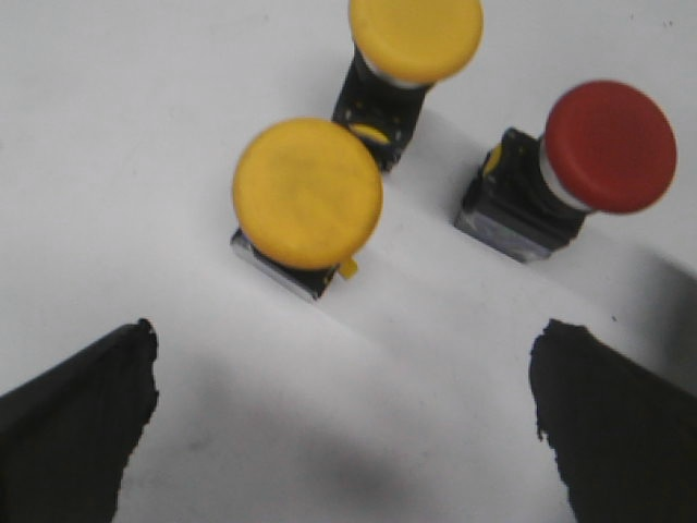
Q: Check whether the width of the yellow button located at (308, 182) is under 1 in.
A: No
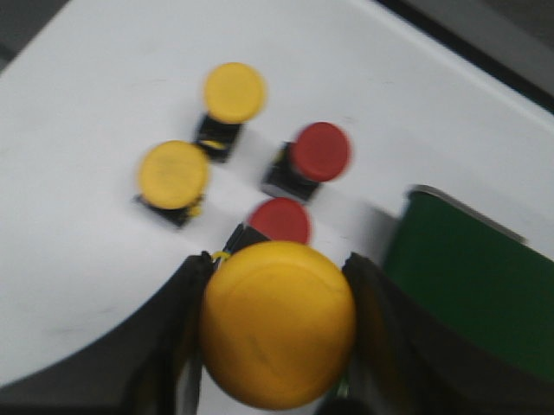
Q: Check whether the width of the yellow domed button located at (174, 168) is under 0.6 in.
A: No
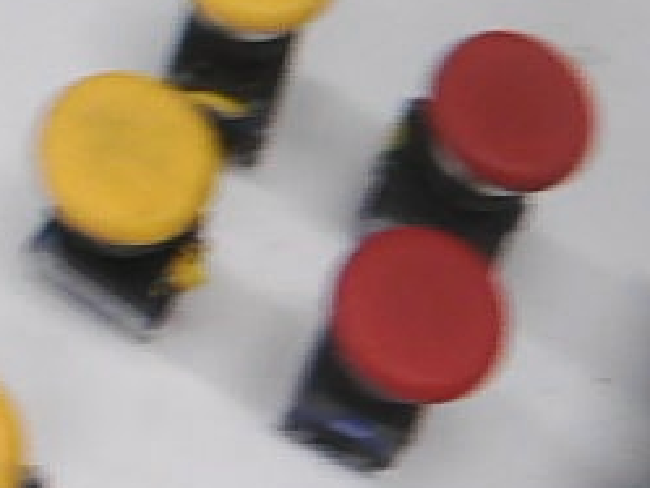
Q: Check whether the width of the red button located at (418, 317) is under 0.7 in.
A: No
